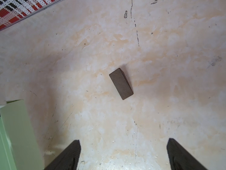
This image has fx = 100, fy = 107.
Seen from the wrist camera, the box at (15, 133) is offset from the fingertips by 0.212 m to the left.
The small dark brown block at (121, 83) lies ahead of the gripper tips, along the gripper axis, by 0.150 m.
